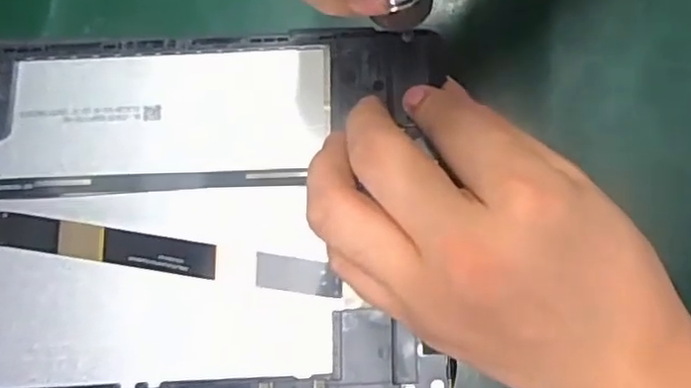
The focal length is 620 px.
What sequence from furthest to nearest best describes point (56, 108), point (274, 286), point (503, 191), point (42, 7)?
point (42, 7)
point (56, 108)
point (274, 286)
point (503, 191)

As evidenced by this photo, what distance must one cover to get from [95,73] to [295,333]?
138 millimetres

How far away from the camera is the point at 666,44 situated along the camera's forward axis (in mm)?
262

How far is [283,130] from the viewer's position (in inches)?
10.38

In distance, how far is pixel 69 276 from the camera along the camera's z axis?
0.269 metres

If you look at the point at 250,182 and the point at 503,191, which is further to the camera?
the point at 250,182

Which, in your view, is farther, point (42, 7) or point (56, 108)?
point (42, 7)

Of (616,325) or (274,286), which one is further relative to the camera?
(274,286)

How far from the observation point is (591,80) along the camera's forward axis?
0.893ft

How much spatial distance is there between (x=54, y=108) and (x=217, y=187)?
0.251 ft

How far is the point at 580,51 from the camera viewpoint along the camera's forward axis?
27.4 centimetres

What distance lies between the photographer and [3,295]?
0.272 metres

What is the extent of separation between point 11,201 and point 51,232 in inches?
0.80

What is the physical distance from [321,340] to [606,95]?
16.4 cm

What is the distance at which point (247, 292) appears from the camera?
0.838ft

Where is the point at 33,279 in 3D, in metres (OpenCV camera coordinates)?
(-0.118, 0.032, 0.271)

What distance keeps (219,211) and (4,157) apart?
0.089m

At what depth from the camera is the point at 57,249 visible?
0.273 m

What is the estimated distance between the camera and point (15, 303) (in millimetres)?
271

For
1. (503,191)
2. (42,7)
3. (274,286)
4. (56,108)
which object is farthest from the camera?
(42,7)

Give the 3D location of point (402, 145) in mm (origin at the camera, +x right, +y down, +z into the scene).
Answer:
(19, -16, 203)

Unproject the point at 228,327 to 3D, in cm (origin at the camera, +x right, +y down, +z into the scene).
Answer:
(-4.2, 5.0, 25.5)
